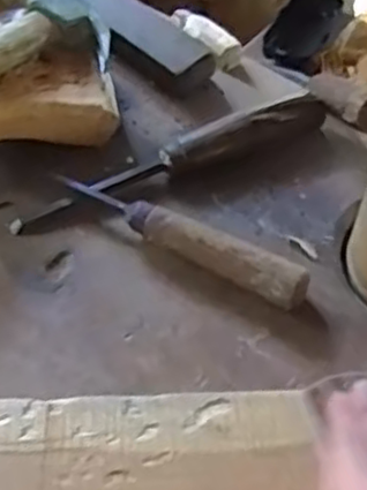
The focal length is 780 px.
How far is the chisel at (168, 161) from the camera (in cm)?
55.3
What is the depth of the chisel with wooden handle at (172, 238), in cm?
50.6
